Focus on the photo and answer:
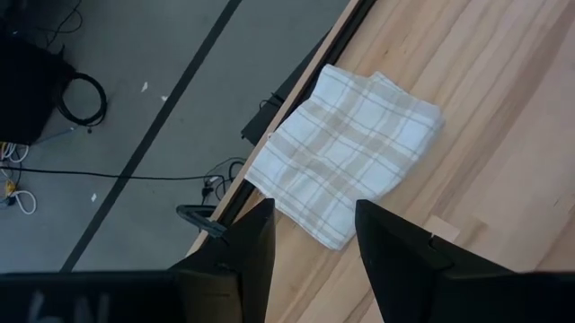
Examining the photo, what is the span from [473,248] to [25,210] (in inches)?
95.78

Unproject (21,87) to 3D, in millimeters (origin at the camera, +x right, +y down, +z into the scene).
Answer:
(-1568, -450, 1682)

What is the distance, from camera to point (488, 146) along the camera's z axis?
16.14 inches

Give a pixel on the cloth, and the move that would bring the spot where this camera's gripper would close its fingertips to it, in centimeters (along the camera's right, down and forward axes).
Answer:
(346, 166), offset (7.4, -1.6, 32.3)

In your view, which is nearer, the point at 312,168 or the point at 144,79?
the point at 312,168

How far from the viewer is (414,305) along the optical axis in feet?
0.218

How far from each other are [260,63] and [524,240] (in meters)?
1.394

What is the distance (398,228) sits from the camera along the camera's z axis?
0.260 ft

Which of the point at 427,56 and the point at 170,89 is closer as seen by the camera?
the point at 427,56

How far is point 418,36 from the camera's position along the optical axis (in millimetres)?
465

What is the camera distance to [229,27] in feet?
5.326

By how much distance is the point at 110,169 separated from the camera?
169.7 centimetres

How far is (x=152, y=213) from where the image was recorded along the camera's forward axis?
1.570 meters

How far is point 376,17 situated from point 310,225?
1.197ft

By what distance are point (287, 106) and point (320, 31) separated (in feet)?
3.709

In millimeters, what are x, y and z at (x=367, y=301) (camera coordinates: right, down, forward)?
(113, 201, 422)

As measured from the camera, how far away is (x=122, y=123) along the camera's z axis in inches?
67.85
